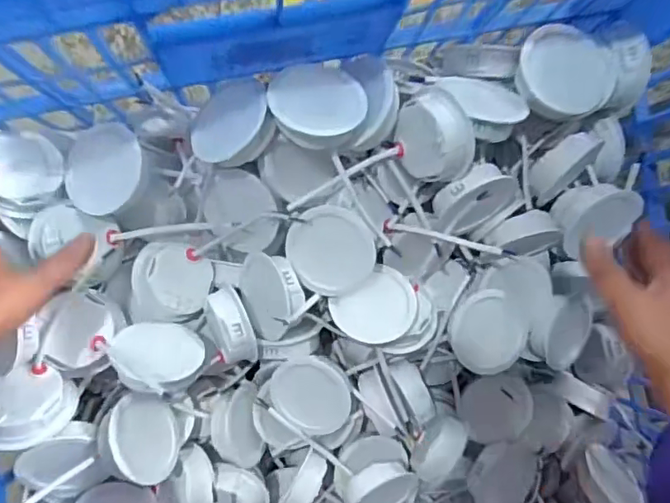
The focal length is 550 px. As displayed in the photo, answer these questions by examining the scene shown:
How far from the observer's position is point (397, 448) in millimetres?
488

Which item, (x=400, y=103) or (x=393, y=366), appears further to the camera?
(x=393, y=366)

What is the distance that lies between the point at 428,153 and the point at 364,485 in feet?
0.918

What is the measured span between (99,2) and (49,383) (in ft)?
0.902

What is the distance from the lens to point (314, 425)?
46.6 centimetres

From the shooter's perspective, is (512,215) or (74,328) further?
(512,215)

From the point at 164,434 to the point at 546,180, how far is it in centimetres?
38.2

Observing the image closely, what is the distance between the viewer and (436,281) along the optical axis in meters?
0.515

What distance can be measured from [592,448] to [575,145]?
0.319 metres

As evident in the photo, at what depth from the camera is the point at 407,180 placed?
18.10 inches

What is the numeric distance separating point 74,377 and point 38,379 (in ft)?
0.088

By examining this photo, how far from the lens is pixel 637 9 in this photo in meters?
0.444

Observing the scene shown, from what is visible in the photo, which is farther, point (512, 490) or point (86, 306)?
point (512, 490)

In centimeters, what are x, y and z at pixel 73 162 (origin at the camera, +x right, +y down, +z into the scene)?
(-21.1, -7.1, 44.6)

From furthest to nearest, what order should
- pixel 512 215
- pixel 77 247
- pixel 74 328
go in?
pixel 512 215 → pixel 74 328 → pixel 77 247

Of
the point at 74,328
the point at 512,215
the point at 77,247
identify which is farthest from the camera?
the point at 512,215

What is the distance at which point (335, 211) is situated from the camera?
1.388 ft

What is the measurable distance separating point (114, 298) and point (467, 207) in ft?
1.005

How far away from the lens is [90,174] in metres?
0.446

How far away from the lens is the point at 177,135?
0.476 metres

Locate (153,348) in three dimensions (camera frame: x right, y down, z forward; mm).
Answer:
(-147, 80, 437)

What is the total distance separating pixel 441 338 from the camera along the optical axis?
485 millimetres

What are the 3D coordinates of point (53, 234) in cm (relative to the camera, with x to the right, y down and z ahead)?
(-22.3, -1.2, 43.1)
